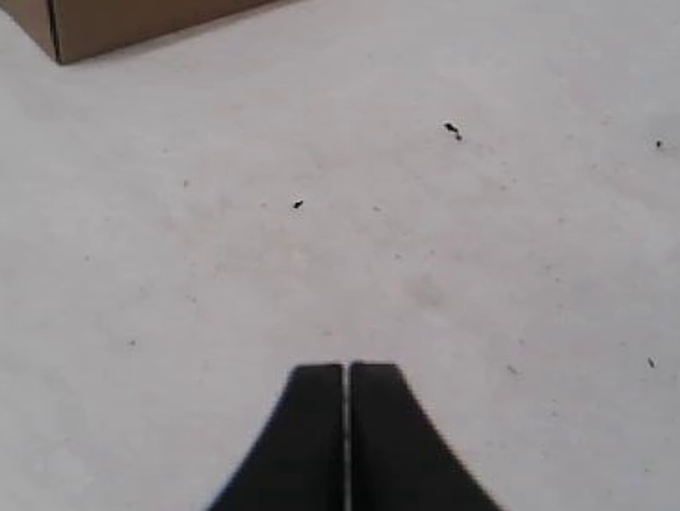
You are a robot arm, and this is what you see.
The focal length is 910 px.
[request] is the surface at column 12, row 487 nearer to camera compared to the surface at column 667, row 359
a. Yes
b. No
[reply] a. Yes
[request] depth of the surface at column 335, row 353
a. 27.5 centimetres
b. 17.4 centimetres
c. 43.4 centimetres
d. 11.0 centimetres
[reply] a. 27.5 centimetres
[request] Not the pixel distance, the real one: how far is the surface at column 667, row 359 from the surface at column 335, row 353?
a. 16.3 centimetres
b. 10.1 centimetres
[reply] b. 10.1 centimetres
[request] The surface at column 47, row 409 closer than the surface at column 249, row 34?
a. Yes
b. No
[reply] a. Yes
